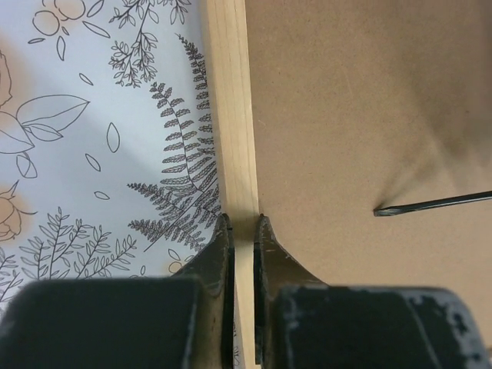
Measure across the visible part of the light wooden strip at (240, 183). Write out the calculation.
Real size ≈ 1.7 cm
Edges: (220, 185), (256, 182)
Size in pixels = √((256 − 220)² + (185 − 182)²) = 36 px
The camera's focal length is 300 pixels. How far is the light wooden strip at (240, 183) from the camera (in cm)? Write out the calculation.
Distance = focal length × real size ÷ size in pixels = 300 × 1.7 ÷ 36 = 14.2 cm
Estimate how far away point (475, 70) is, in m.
0.175
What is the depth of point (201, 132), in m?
0.139
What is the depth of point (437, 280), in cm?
22.4
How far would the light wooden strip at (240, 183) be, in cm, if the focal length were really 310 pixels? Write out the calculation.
Distance = focal length × real size ÷ size in pixels = 310 × 1.7 ÷ 36 = 14.6 cm
